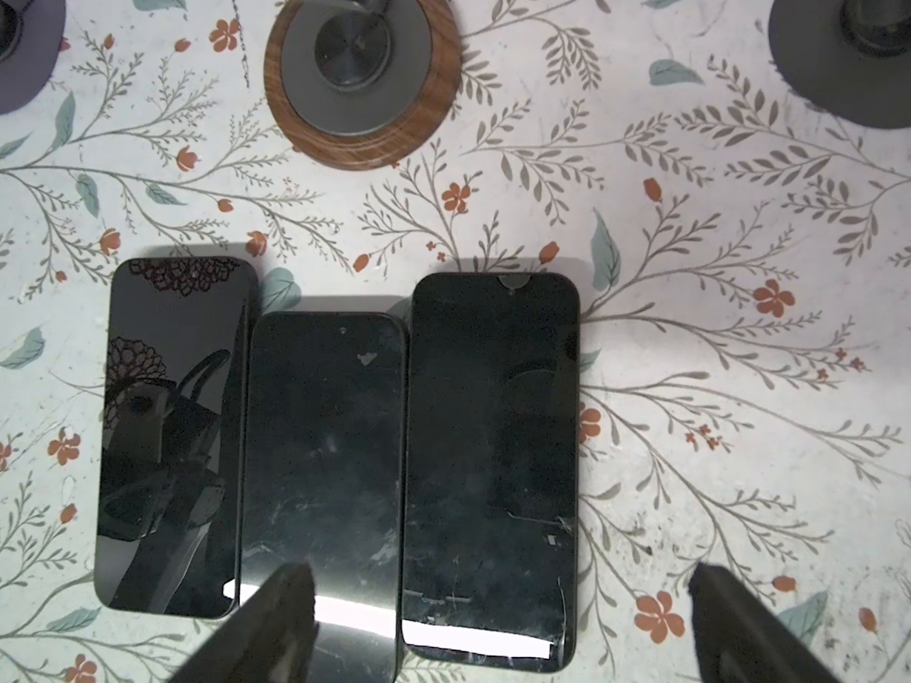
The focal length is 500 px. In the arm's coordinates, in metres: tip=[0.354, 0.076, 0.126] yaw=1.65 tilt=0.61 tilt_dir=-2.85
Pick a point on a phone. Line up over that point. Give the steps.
Phone: at (491, 408)
Where the gripper would land: (538, 480)
Gap right in the image ≈ -0.019 m
Gap up in the image ≈ 0.027 m
Image right, in the arm's axes = (cos(yaw), sin(yaw)) = (cos(1.65), sin(1.65)) = (-0.079, 0.997)
Image up, in the arm's axes = (-sin(yaw), cos(yaw)) = (-0.997, -0.079)
Move = gap right × image right + gap up × image up = -0.019 × (-0.079, 0.997) + 0.027 × (-0.997, -0.079) = (-0.025, -0.021) m
Target = tip + move = (0.354, 0.076) + (-0.025, -0.021) = (0.329, 0.055) m
Distance to move = √((-0.025)² + (-0.021)²) = 0.033 m
Lined up before moving (within 0.02 m)? 0.033 ≥ 0.02, so no
